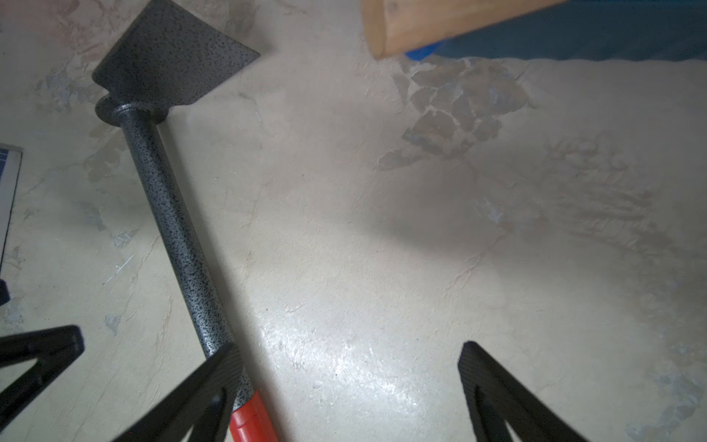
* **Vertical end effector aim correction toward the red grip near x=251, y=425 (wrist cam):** down
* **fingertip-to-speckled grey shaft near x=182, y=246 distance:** 166 millimetres
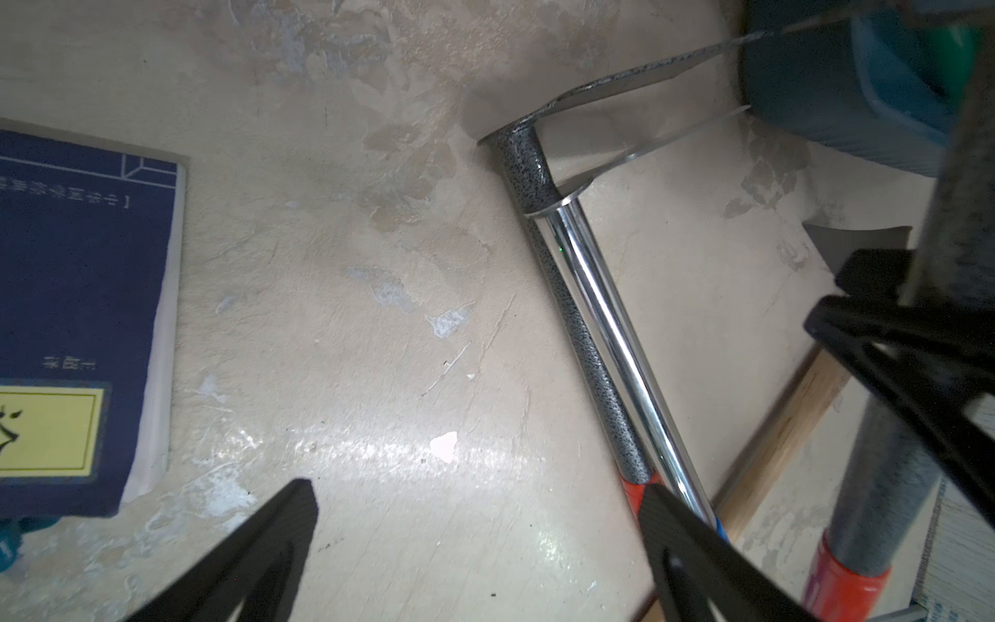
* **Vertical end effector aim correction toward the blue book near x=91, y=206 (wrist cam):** up
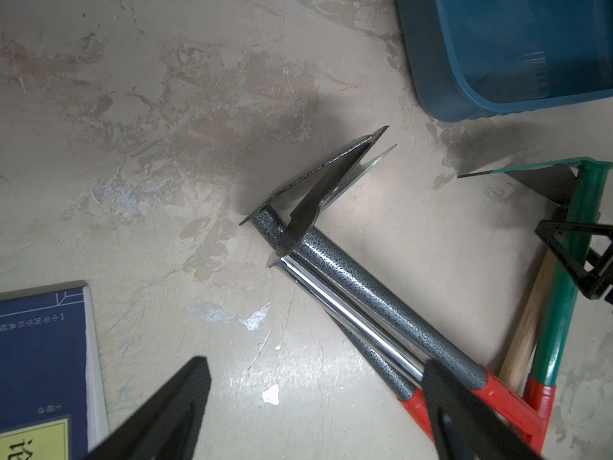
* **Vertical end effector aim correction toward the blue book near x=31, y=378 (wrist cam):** down
